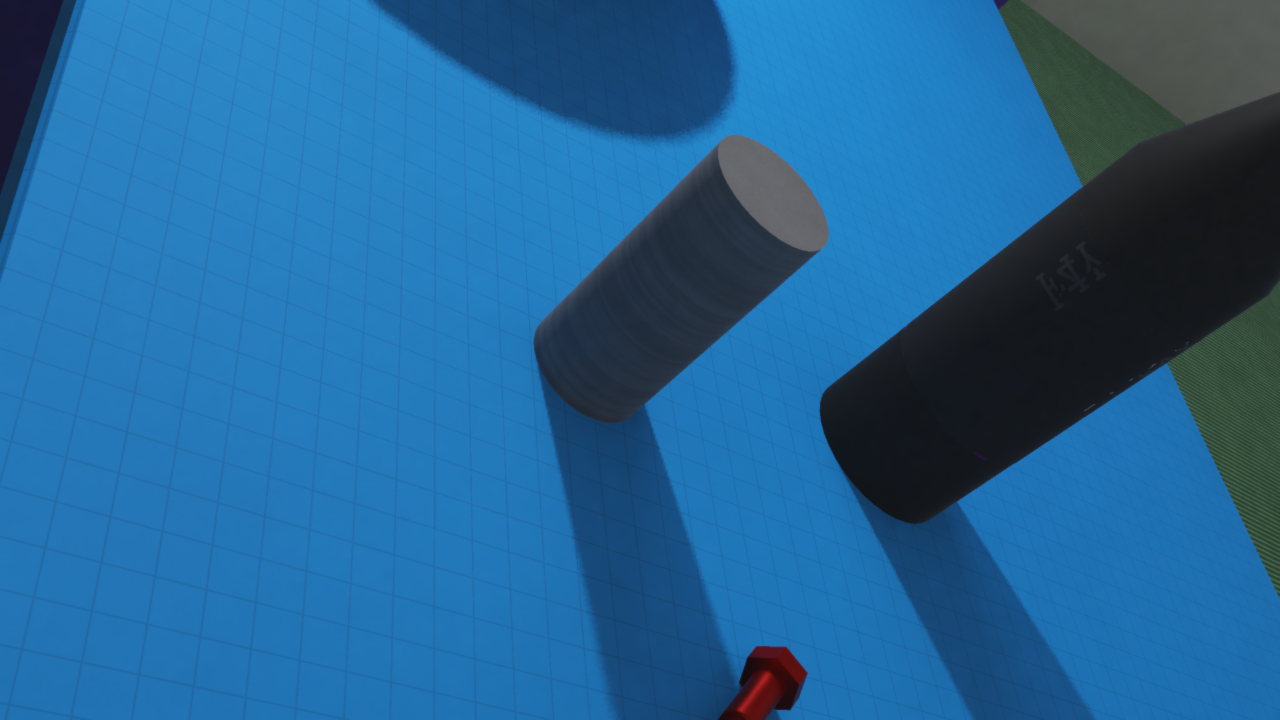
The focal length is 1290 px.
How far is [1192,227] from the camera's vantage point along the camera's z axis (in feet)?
1.214

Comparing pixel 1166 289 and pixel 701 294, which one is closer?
pixel 701 294

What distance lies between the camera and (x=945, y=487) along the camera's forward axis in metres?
0.440

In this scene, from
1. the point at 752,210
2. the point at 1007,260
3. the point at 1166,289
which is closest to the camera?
the point at 752,210

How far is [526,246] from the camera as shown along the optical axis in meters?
0.406

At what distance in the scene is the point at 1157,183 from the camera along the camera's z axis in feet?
1.235

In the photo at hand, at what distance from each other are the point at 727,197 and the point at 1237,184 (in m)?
0.152

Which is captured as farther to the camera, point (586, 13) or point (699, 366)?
point (586, 13)

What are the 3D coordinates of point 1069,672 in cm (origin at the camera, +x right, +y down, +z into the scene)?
(15.5, 11.3, 46.7)

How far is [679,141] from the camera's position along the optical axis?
1.682 ft

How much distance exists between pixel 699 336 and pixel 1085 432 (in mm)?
316

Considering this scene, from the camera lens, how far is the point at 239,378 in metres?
0.303

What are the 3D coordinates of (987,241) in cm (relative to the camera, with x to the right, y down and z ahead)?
(17.9, -6.1, 66.6)

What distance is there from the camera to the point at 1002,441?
42.3cm

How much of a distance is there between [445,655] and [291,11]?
213 millimetres

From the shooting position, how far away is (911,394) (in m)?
0.429

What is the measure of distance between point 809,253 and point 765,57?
0.306 meters

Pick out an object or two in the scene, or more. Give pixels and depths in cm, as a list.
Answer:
- cylinder (680,280): 34.2 cm
